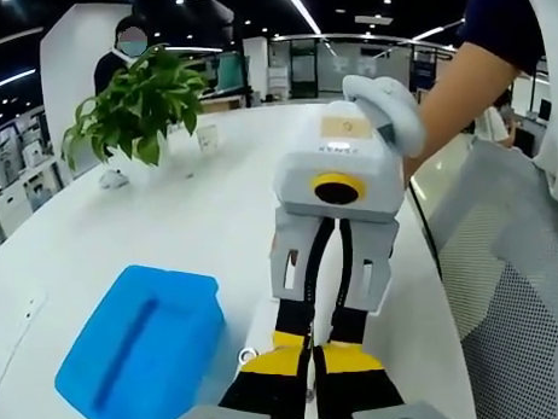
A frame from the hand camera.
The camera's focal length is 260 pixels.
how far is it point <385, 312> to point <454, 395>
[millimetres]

113

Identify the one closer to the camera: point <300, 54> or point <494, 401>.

point <494, 401>

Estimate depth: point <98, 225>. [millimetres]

455

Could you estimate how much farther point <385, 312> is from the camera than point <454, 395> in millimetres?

95

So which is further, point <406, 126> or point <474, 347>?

point <474, 347>

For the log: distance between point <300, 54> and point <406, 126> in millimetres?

6904

